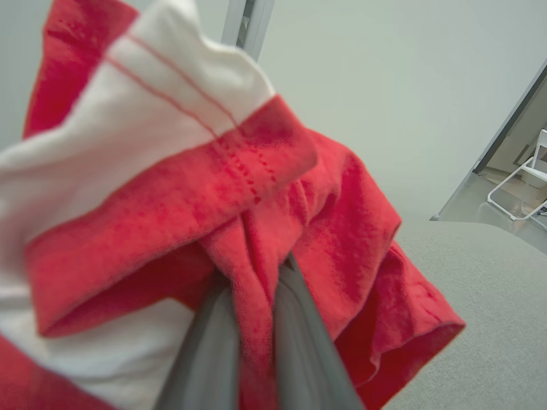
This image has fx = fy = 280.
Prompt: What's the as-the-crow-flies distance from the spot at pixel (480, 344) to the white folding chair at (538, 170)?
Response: Roughly 3215mm

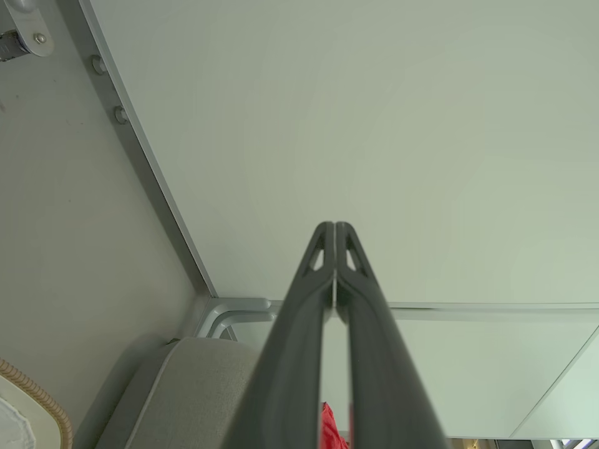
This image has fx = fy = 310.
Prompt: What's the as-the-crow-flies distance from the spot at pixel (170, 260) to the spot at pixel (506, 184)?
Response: Roughly 850mm

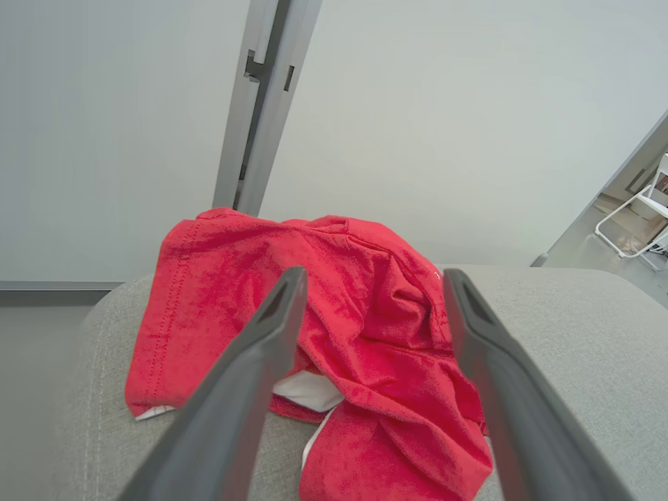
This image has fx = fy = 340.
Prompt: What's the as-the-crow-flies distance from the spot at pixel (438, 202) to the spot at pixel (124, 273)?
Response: Roughly 655mm

